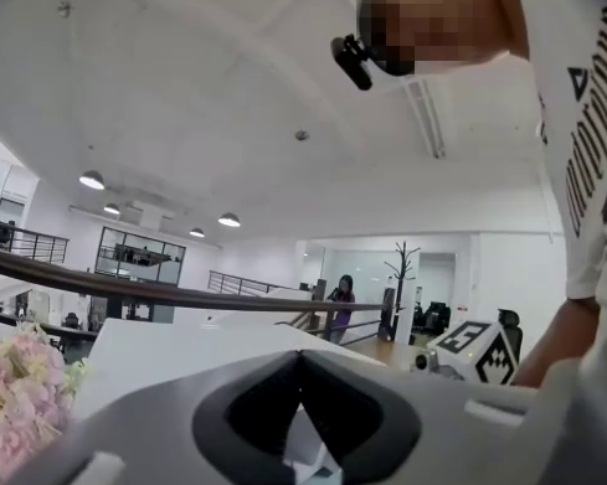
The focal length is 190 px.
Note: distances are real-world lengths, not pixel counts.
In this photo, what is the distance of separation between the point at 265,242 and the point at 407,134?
4.213 metres

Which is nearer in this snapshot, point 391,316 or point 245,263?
point 391,316

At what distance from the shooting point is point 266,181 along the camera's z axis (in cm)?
467.0

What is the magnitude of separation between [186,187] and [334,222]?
4497mm

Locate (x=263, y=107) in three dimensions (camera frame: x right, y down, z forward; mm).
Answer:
(-592, -2141, 2602)

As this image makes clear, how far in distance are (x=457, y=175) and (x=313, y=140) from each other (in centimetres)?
245.9

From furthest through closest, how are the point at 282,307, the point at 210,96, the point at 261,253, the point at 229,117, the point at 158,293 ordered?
the point at 261,253 → the point at 229,117 → the point at 210,96 → the point at 282,307 → the point at 158,293

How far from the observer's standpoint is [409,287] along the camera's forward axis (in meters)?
4.185

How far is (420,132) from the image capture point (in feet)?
8.146

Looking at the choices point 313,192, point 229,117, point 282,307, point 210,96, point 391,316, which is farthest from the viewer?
point 313,192

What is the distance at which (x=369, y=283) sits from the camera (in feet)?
15.561

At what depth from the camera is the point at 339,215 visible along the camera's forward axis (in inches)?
147.73

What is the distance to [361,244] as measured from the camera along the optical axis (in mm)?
4824

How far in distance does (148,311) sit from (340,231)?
794.9 centimetres

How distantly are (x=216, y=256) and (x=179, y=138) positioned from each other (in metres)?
3.982

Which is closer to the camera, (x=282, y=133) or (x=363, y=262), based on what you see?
(x=282, y=133)

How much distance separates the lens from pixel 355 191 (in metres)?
3.626

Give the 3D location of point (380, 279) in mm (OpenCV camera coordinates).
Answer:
(1985, 932, 4579)

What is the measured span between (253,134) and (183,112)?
1331mm

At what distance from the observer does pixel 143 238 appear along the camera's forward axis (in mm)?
5243

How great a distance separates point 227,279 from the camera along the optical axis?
5.676m

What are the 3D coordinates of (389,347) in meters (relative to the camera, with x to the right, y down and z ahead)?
(0.767, 0.913, 1.424)

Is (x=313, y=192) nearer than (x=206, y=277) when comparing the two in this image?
Yes
